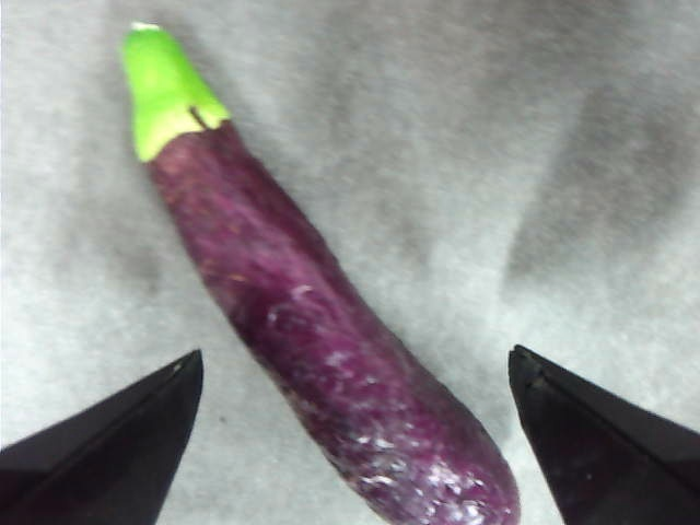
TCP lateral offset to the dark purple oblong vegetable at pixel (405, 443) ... right by 0.012 m
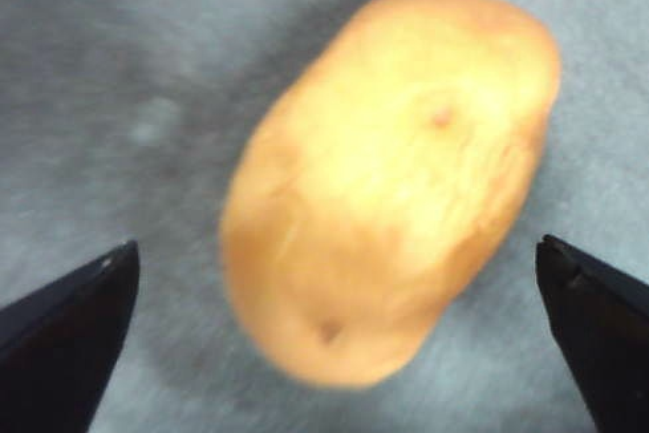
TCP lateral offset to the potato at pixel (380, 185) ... right by 0.008 m
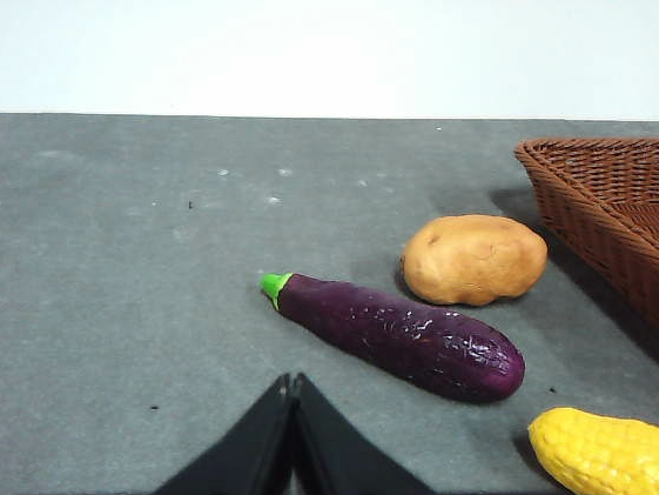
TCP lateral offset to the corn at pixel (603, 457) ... right by 0.130 m
